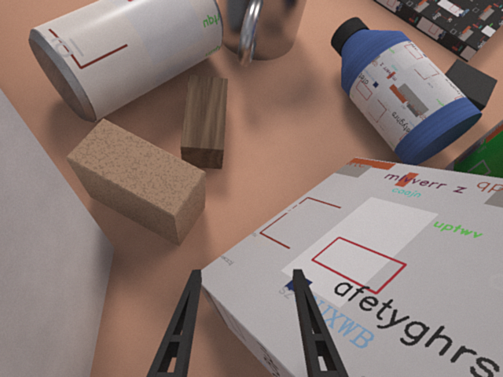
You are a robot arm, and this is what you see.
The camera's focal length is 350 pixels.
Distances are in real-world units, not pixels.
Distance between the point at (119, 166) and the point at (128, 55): 8 centimeters
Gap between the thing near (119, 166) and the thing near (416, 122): 14 centimeters
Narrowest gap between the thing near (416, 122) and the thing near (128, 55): 9 centimeters
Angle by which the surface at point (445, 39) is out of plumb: 0°
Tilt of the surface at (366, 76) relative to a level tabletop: 65°
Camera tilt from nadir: 28°
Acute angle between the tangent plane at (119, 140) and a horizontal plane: 0°
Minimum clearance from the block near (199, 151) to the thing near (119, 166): 2 centimeters
